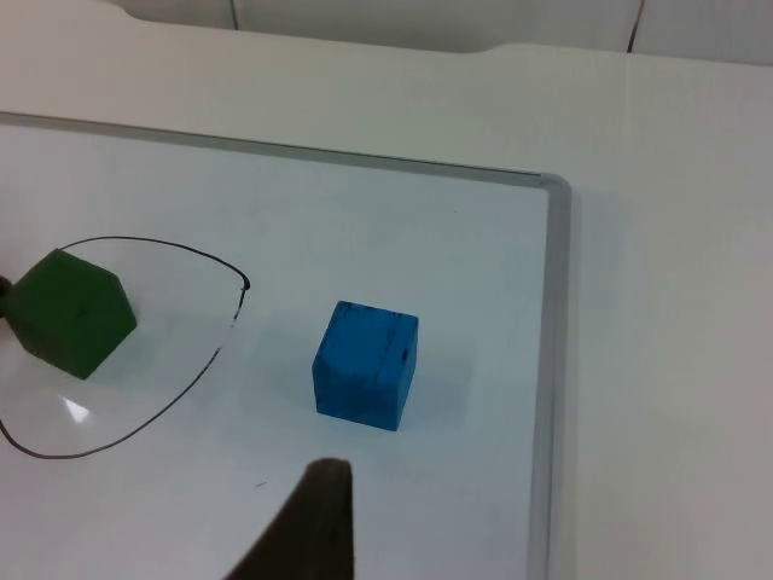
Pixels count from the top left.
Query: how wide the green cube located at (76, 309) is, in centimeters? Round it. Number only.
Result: 7
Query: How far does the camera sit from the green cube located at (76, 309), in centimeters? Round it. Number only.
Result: 42
